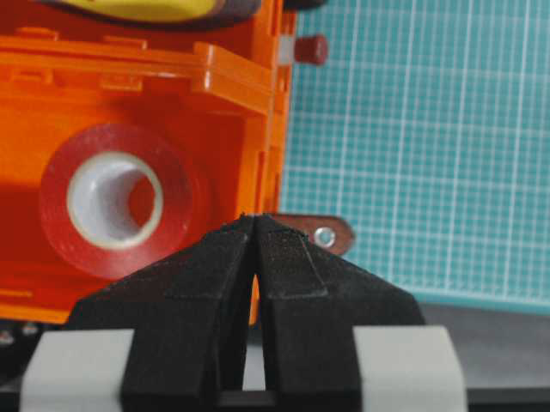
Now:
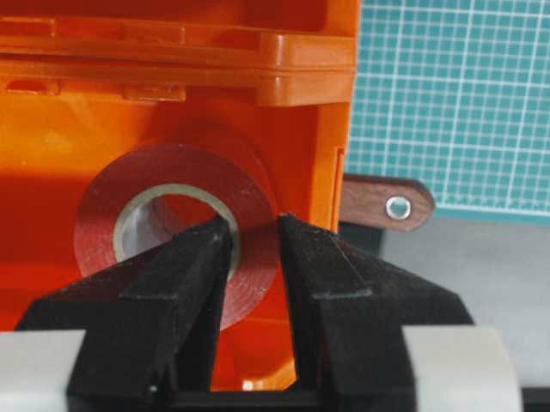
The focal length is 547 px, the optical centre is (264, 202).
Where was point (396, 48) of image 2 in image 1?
[343, 147]
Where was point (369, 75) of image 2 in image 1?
[320, 168]
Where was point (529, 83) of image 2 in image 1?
[456, 179]
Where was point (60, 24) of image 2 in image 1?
[60, 35]
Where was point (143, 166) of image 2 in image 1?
[106, 129]
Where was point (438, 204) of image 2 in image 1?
hidden
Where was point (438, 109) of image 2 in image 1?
[380, 199]
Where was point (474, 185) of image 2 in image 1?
[415, 269]
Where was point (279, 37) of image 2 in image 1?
[210, 46]
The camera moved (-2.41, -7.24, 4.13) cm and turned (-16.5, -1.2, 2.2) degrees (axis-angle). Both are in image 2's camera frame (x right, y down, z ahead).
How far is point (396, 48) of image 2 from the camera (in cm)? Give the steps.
Same point in image 1: (343, 147)
Lens distortion: small
Without the rotation = (343, 147) rotated by (16.5, 1.2, -2.2) degrees = (356, -26)
Shift in y = -26 - 48 = -74 px
Pixels from centre = -26 - 202 = -228 px
Depth = (focal length · move down - pixels from centre · move ahead) / shift = (547 · (-7.24) - (-228) · 4.13) / (-74) = (-3960.28 - (-941.64)) / (-74) = -3018.64 / (-74) = 40.8 cm
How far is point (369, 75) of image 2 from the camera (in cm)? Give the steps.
Same point in image 1: (320, 168)
Lens distortion: small
Without the rotation = (320, 168) rotated by (16.5, 1.2, -2.2) degrees = (331, -1)
Shift in y = -1 - 75 = -76 px
Pixels from centre = -1 - 202 = -203 px
Depth = (focal length · move down - pixels from centre · move ahead) / shift = (547 · (-7.24) - (-203) · 4.13) / (-76) = (-3960.28 - (-838.39)) / (-76) = -3121.89 / (-76) = 41.1 cm
